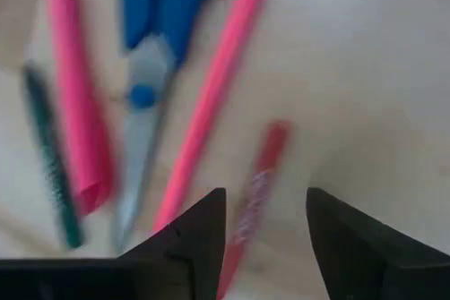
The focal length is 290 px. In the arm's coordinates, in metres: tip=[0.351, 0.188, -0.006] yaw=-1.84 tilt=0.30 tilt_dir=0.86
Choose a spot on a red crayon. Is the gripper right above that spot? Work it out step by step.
Red crayon: at (253, 206)
Where the gripper would land: (269, 194)
Gap right in the image ≈ -0.006 m
Gap up in the image ≈ -0.006 m
Image right, in the arm's axes = (cos(yaw), sin(yaw)) = (cos(-1.84), sin(-1.84)) = (-0.266, -0.964)
Image up, in the arm's axes = (-sin(yaw), cos(yaw)) = (0.964, -0.266)
Move = gap right × image right + gap up × image up = -0.006 × (-0.266, -0.964) + (-0.006) × (0.964, -0.266) = (-0.004, 0.007) m
Goal = tip + move = (0.351, 0.188) + (-0.004, 0.007) = (0.347, 0.195) m
Distance to move = √((-0.004)² + 0.007²) = 0.008 m
Lined up (within 0.02 m)? 0.008 < 0.02, so yes
